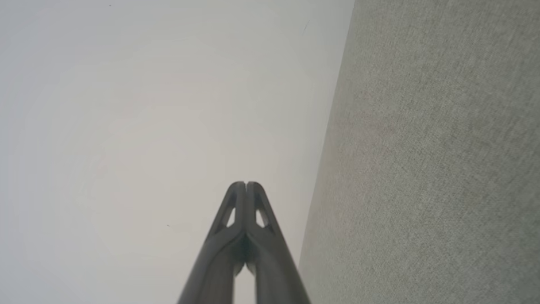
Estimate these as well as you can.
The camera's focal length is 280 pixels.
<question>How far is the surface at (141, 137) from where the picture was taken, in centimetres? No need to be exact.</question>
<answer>53 centimetres</answer>
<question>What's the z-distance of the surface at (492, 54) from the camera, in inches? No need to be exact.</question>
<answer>6 inches</answer>
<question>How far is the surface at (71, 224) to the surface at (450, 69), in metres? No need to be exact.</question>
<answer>0.72 metres</answer>
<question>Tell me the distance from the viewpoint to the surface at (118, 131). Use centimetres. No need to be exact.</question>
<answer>52 centimetres</answer>
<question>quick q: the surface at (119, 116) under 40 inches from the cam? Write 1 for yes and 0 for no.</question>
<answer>1</answer>
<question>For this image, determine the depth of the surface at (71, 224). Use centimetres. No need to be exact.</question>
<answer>59 centimetres</answer>
